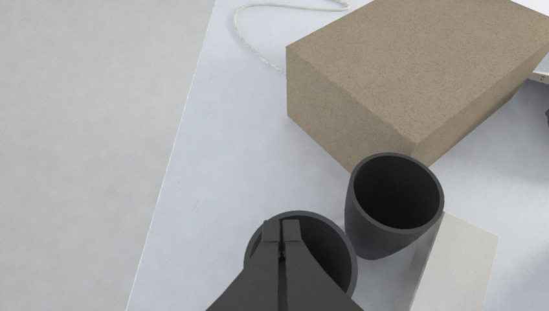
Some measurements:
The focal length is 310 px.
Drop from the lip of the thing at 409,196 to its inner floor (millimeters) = 77
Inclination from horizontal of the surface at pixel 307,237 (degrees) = 88
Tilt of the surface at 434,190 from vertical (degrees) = 1
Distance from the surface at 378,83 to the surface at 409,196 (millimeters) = 83
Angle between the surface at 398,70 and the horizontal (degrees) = 0
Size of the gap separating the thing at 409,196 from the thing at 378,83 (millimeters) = 7
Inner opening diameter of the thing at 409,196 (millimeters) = 49
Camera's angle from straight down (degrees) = 35
